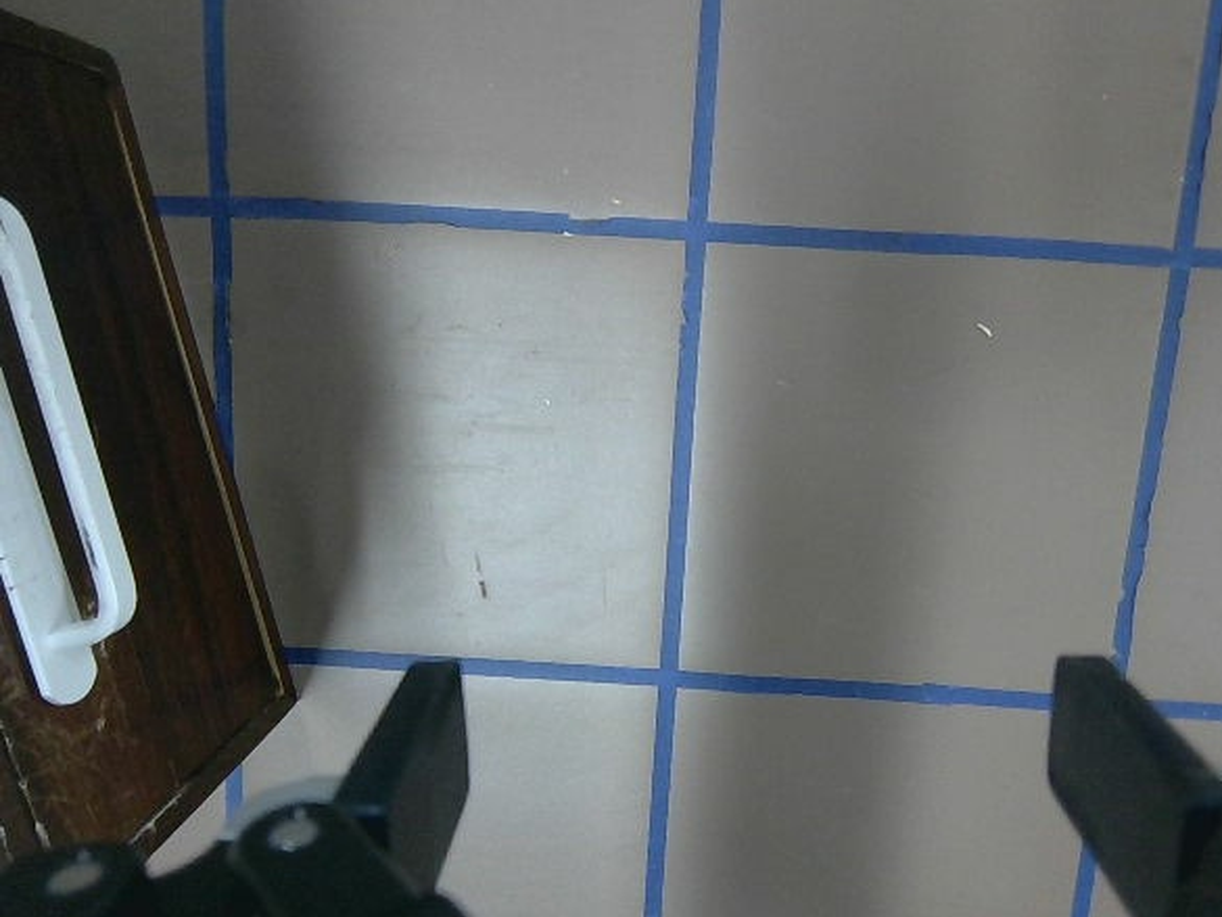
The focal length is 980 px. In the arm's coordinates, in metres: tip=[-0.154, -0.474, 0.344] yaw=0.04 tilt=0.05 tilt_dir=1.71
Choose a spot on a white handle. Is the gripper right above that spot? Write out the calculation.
White handle: pixel (57, 638)
Going straight down, the gripper lands at: (727, 417)
Error right in the picture ≈ -0.239 m
Error up in the picture ≈ -0.054 m
Picture right, in the arm's axes = (cos(yaw), sin(yaw)) = (cos(0.04), sin(0.04)) = (0.999, 0.040)
Picture up, in the arm's axes = (-sin(yaw), cos(yaw)) = (-0.040, 0.999)
Move = error right × picture right + error up × picture up = -0.239 × (0.999, 0.040) + (-0.054) × (-0.040, 0.999) = (-0.237, -0.064) m
Target = tip + move = (-0.154, -0.474) + (-0.237, -0.064) = (-0.391, -0.538) m
Length of the move = √((-0.237)² + (-0.064)²) = 0.245 m
Lined up (within 0.02 m)? 0.245 ≥ 0.02, so no
